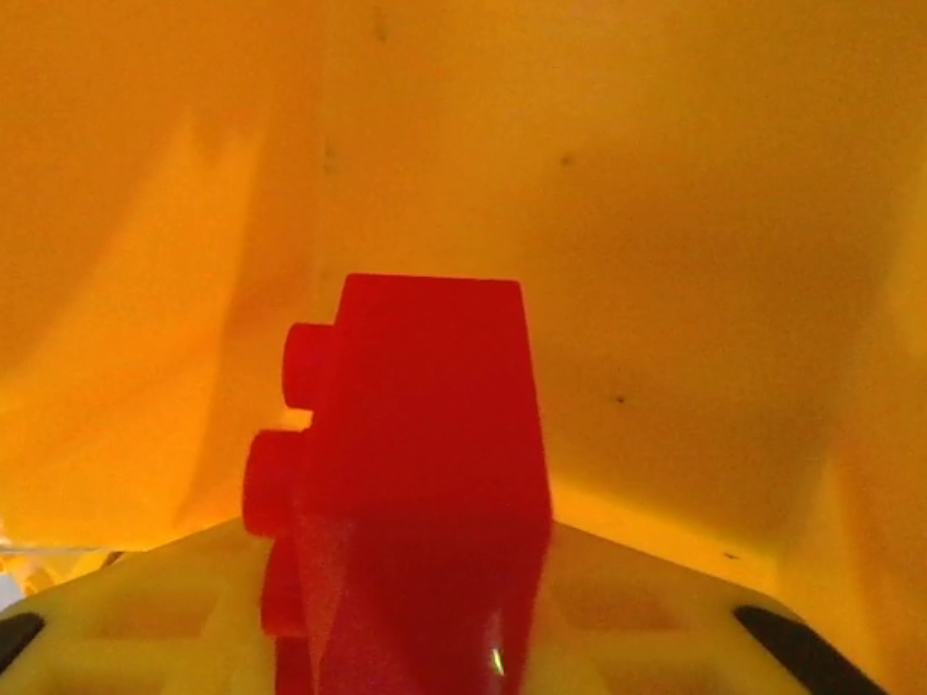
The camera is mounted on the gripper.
1. How far ahead of the fingertips is the yellow-orange bin at 601,132, measured along the gripper's pointing direction? Measure in cm.
3.8 centimetres
2. Need the left-right offset of the yellow-orange bin at 601,132 wrt the fingertips. Measure in cm.
Right: 3.4 centimetres
3. Robot, how far are your fingertips from the held red brick at 407,455? Measure in cm.
4.3 centimetres
